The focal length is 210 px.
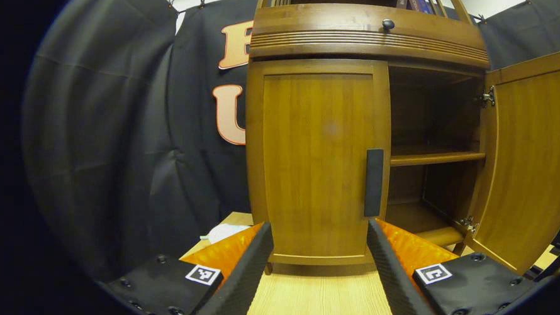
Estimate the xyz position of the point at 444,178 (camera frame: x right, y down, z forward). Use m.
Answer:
(0.531, 0.103, 0.499)

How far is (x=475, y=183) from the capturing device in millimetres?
327

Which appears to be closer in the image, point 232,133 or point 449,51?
point 449,51

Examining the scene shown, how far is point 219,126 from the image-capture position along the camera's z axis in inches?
37.37

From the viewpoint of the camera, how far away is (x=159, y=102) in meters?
0.845

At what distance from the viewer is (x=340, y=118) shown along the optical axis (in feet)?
1.063

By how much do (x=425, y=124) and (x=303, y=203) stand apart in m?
0.604

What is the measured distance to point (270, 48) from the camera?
30.9 centimetres

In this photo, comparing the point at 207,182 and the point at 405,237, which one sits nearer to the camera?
the point at 405,237

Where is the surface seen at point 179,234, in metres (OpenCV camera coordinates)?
(-0.533, 0.461, 0.886)

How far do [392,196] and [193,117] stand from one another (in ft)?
3.389

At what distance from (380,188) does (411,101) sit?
1.721ft

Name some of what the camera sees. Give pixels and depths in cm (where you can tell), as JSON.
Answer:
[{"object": "light wooden table", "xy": [316, 312]}, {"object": "wooden shoe cabinet", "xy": [366, 39], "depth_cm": 27.6}, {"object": "black vertical handle", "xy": [374, 182], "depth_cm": 30.7}]

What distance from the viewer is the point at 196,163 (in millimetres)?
1011

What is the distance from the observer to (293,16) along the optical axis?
0.957ft

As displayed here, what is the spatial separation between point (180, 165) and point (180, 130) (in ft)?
0.662

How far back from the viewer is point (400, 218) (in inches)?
22.32

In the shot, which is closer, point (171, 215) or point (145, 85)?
point (145, 85)
